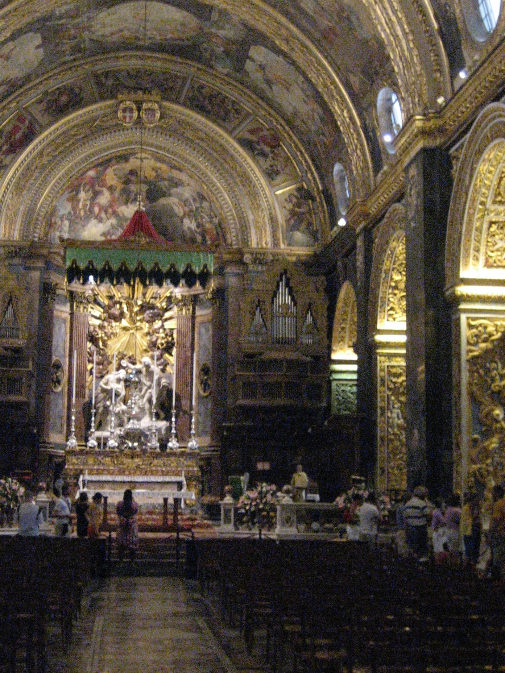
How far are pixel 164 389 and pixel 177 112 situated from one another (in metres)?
8.18

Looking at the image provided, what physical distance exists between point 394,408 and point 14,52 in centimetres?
1264

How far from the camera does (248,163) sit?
30266 mm

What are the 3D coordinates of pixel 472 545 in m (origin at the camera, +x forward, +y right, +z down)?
(15.58, 3.08, 2.93)

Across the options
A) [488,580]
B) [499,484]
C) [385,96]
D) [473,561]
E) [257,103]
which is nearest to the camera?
[488,580]

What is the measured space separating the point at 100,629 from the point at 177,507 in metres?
10.9

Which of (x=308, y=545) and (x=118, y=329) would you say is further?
(x=118, y=329)

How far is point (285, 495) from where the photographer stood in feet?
74.5

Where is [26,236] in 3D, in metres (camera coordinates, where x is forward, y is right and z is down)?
(29.90, -6.22, -2.75)

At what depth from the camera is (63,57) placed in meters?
28.4

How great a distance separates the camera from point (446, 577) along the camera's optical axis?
1097 cm

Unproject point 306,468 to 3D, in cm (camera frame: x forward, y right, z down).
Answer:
(2923, 142, 350)

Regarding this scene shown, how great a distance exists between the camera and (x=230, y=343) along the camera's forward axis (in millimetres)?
30173

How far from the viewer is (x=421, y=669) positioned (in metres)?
5.59

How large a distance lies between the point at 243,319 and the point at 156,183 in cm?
672

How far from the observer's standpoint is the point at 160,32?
28386mm

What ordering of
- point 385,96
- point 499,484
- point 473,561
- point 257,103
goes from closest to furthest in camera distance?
1. point 473,561
2. point 499,484
3. point 385,96
4. point 257,103

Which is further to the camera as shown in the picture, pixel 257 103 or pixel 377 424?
pixel 257 103

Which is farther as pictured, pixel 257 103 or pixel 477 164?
pixel 257 103

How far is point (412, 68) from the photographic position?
21.0m

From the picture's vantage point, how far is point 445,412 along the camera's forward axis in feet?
65.0

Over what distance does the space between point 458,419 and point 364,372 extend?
6.40 m

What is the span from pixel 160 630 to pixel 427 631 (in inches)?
230
